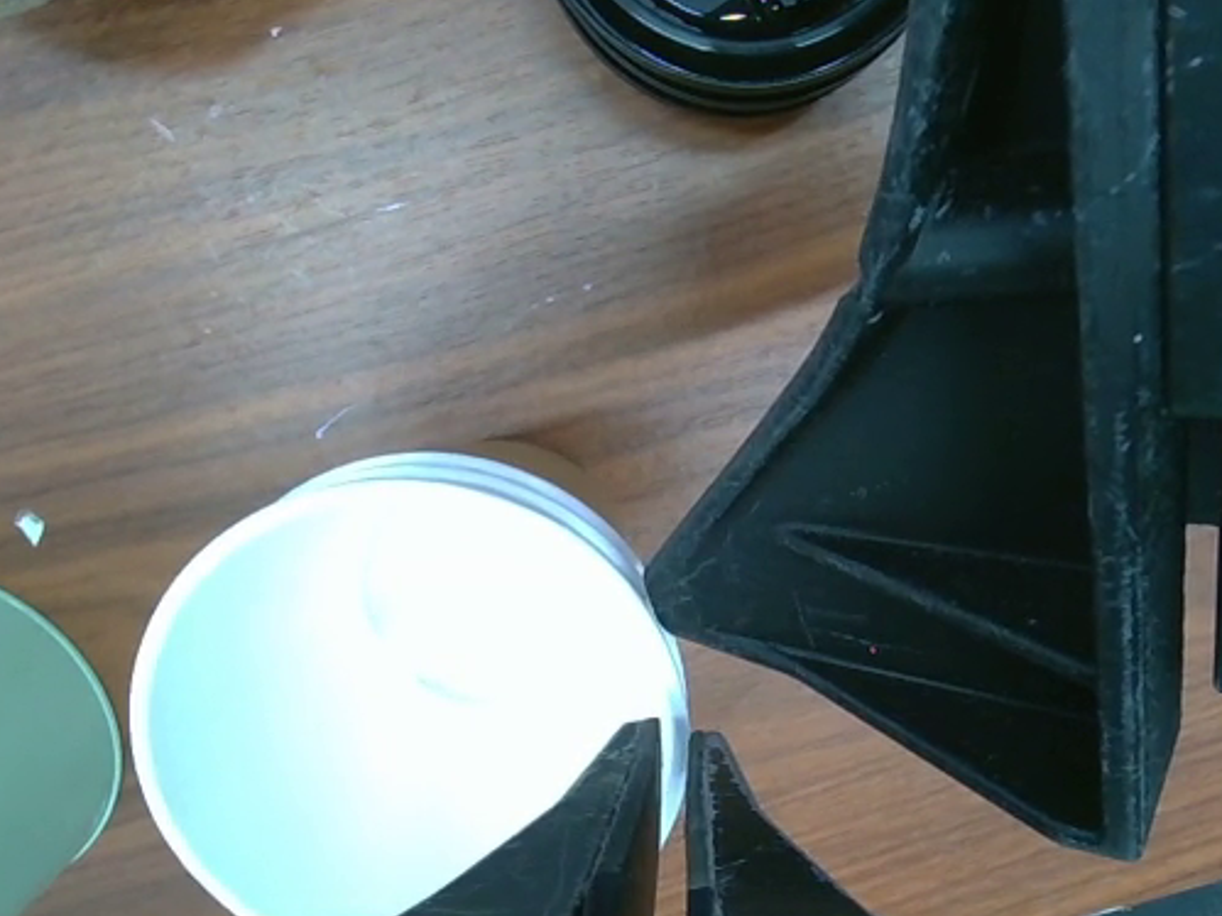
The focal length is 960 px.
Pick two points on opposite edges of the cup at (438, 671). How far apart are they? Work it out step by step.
Real size ≈ 8.1 cm
Opposite edges: (134, 763), (650, 608)
Apparent size = √((650 − 134)² + (763 − 608)²) = 539 px
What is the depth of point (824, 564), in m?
0.124
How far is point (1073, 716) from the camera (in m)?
0.109
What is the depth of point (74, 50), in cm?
21.7
